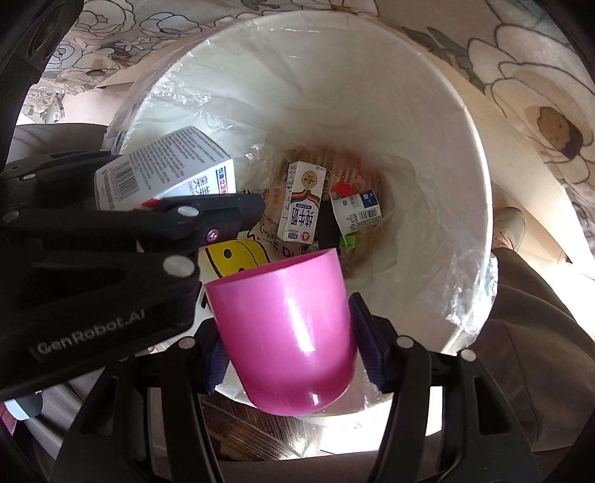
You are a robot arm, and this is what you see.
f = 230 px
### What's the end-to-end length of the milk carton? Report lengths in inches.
About 4.6 inches

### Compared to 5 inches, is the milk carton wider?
No

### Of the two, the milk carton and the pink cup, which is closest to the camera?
The pink cup

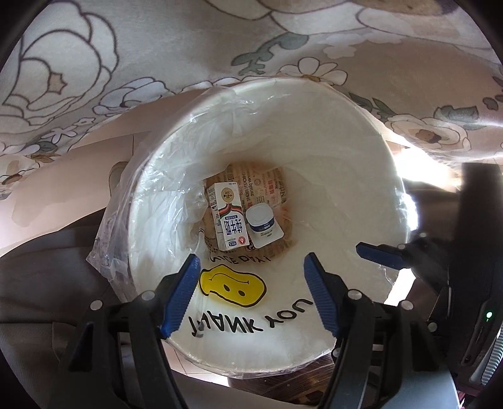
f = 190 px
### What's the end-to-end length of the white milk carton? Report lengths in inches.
About 4.7 inches

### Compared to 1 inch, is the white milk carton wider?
Yes

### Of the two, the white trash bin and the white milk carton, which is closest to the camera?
The white trash bin

